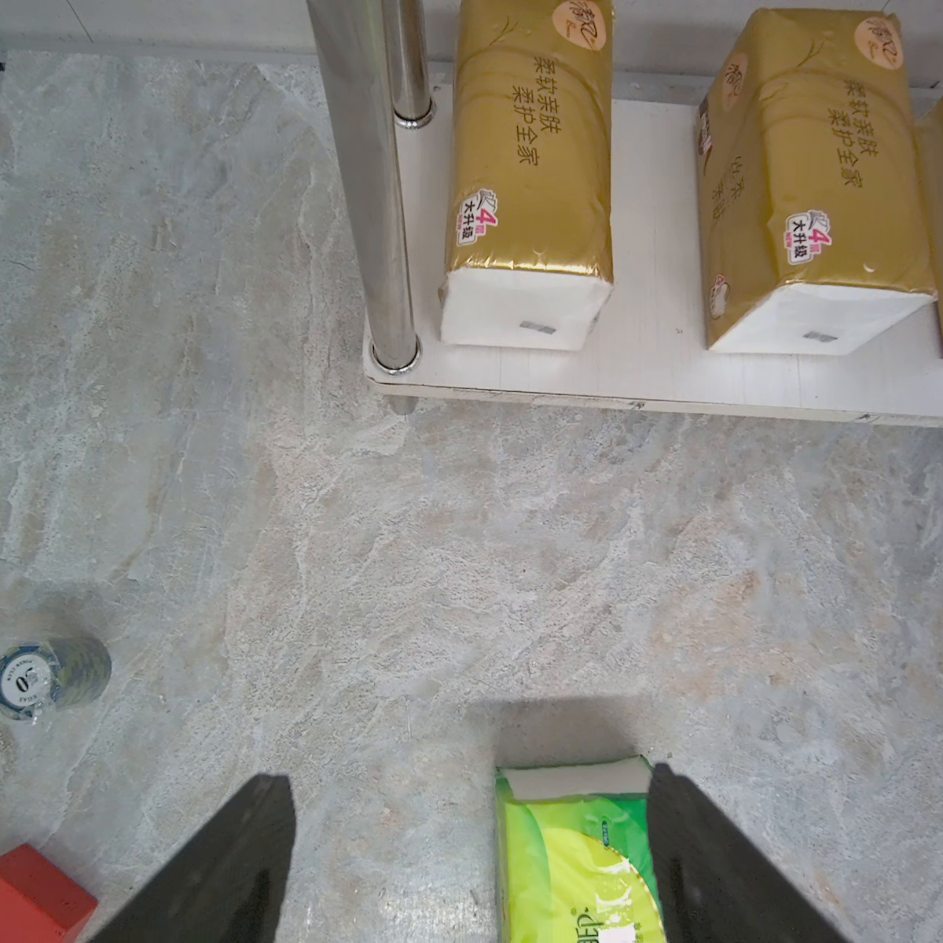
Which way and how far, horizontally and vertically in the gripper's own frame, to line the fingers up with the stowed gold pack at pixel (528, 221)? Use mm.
Move the gripper 25 millimeters right and 83 millimeters up.
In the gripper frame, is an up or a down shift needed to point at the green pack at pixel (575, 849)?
For pointing at the green pack at pixel (575, 849), the required vertical shift in the tool frame is down.
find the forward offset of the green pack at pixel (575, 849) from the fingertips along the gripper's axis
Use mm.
99 millimeters or so.
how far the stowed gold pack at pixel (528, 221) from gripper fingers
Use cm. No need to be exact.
23 centimeters.
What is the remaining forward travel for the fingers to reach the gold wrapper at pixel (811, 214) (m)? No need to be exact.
Still 0.22 meters.
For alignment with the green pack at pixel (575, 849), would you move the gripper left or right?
I'm going with right.
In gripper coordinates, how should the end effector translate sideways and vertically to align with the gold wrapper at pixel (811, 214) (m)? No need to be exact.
In the end effector's frame, pointing the fingers straight at the gold wrapper at pixel (811, 214) calls for a shift of 0.16 meters right and 0.09 meters up.
